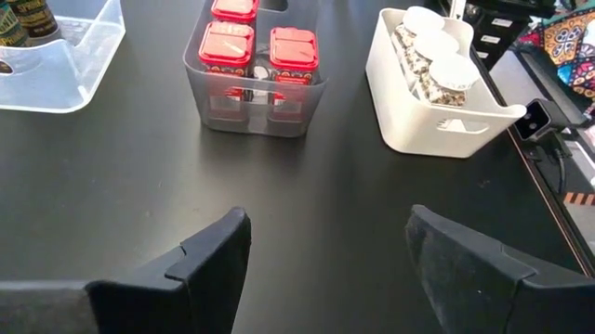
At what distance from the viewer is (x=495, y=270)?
0.208ft

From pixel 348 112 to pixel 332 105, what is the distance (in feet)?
0.076

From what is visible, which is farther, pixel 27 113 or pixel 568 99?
pixel 568 99

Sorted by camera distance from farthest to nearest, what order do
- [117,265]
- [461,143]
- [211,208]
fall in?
[461,143] > [211,208] > [117,265]

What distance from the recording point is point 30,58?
258 millimetres

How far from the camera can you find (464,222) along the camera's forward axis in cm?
32.4

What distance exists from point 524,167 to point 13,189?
561mm

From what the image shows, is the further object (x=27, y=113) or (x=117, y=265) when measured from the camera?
(x=27, y=113)

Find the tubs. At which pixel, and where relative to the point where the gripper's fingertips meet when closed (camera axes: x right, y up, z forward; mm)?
[249, 113], offset (-63, 78, 205)

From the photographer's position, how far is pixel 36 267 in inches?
9.03

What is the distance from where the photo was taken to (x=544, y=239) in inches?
12.93

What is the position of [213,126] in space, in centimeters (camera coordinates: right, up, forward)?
(-9.6, 4.8, 33.2)

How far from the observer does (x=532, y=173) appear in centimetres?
38.6

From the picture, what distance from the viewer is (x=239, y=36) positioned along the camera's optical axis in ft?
0.993

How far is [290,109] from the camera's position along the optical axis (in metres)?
0.312

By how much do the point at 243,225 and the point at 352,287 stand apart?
20.2 centimetres

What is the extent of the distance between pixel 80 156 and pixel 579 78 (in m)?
2.760

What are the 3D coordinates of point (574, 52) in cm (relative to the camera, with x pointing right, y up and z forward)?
(189.0, 81.6, 206.0)
